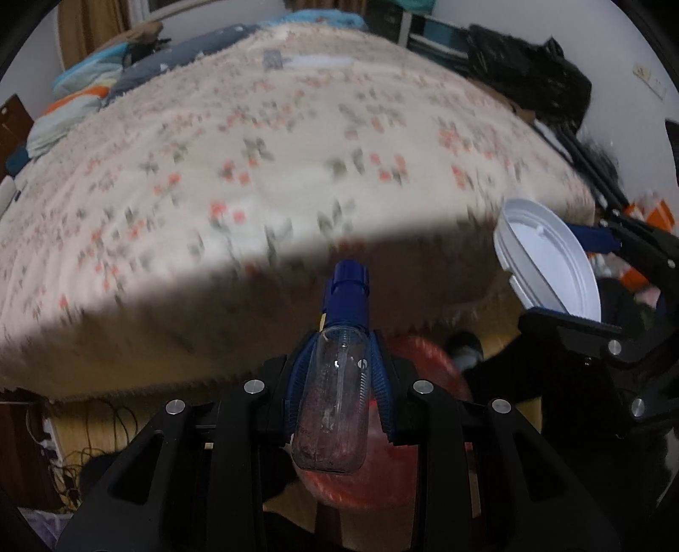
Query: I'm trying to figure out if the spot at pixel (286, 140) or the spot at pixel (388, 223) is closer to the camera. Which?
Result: the spot at pixel (388, 223)
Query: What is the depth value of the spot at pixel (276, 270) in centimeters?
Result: 18.9 centimeters
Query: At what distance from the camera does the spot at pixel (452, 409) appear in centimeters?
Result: 6.4 centimeters
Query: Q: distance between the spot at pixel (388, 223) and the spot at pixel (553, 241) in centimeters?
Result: 12.5 centimeters
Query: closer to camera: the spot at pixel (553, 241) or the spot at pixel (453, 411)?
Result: the spot at pixel (453, 411)
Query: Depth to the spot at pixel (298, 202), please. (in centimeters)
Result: 20.0 centimeters
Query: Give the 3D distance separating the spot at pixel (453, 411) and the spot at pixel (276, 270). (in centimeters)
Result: 15.4 centimeters
